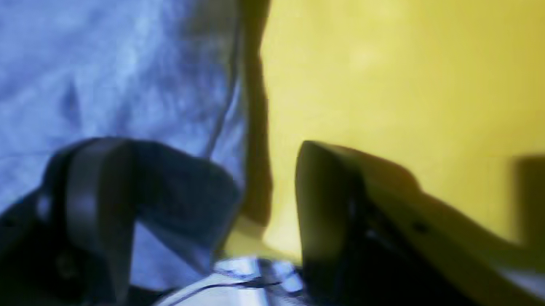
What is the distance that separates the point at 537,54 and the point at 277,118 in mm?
63

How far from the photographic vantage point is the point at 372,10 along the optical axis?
0.373ft

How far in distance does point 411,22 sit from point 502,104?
0.03 meters

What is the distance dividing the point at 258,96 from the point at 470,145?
0.184 feet

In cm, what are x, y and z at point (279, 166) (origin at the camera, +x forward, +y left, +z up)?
(12.0, -0.2, -0.4)

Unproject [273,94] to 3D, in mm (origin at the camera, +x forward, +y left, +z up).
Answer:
(119, 0, 17)

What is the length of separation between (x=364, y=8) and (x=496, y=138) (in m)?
0.05

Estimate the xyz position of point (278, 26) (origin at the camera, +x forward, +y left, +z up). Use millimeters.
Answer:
(120, -1, 36)

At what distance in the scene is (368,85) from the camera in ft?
0.38

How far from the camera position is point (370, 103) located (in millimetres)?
116

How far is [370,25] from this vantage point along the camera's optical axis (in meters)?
0.11

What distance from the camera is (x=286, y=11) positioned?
119 mm

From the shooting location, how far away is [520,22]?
0.10 m

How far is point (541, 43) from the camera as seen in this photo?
0.10 metres

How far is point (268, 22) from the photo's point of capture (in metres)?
0.12

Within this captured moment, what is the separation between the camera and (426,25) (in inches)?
4.35
